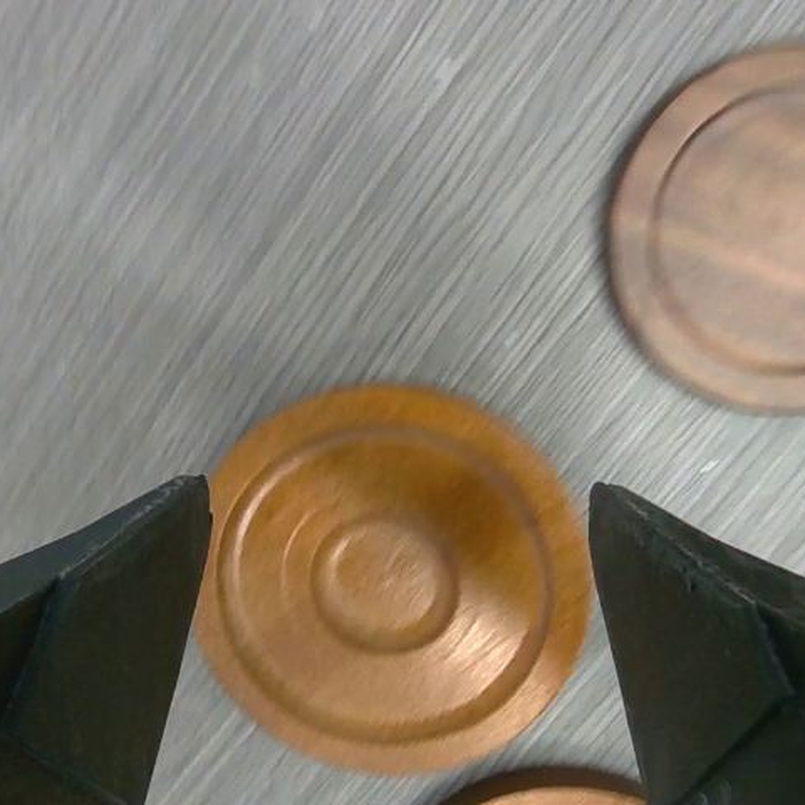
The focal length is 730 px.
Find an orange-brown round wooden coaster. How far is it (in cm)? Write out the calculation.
Location: (802, 202)
Opposite edges: (797, 49), (797, 410)
Apparent span = 410 - 49 = 361 px
Real span ≈ 8.8 cm
Distance from the camera = focal length · real span / apparent span = 730 · 8.8 / 361 = 17.8 cm
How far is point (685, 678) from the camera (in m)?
0.097
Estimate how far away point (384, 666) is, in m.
0.197
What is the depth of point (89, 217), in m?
0.195
